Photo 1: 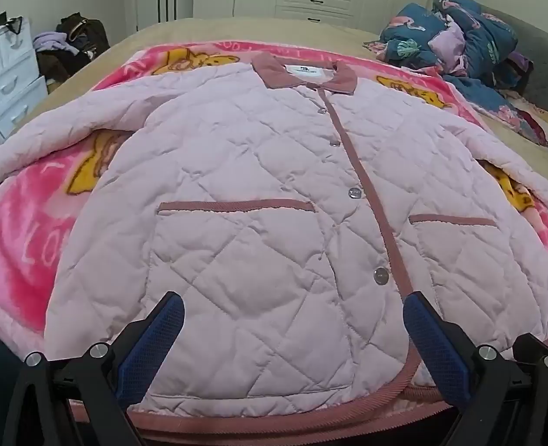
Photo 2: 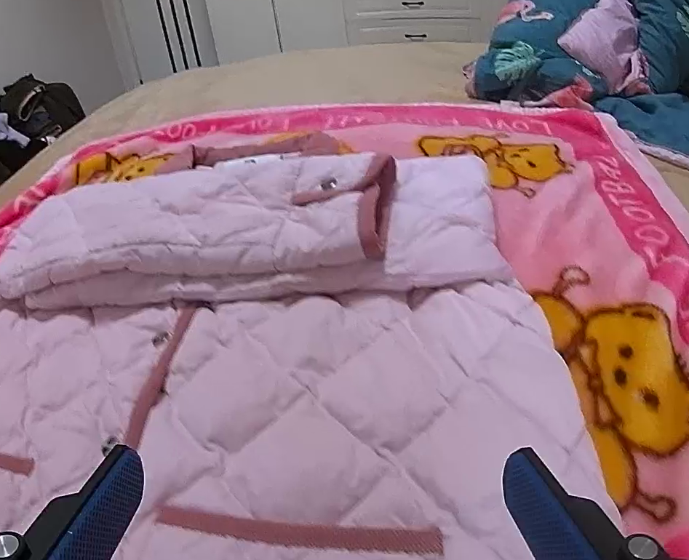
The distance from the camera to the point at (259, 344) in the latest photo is 29.8 cm.
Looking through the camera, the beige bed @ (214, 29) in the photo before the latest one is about 100.7 cm away.
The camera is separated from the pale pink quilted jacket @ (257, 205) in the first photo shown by 24.2 cm.
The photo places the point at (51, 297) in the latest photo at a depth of 35.3 cm.
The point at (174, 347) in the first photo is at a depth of 16.1 cm.
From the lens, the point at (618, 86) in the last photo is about 76.4 cm away.
